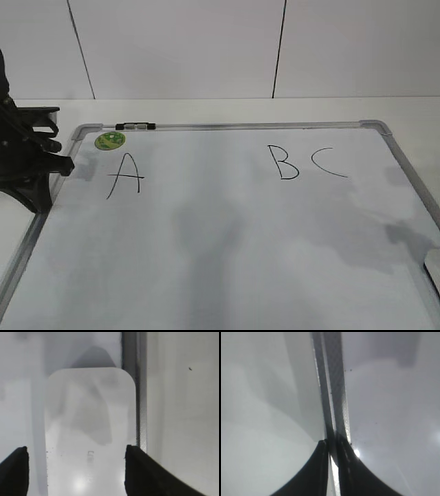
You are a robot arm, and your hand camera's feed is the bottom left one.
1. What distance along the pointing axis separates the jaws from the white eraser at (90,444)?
about 2.4 cm
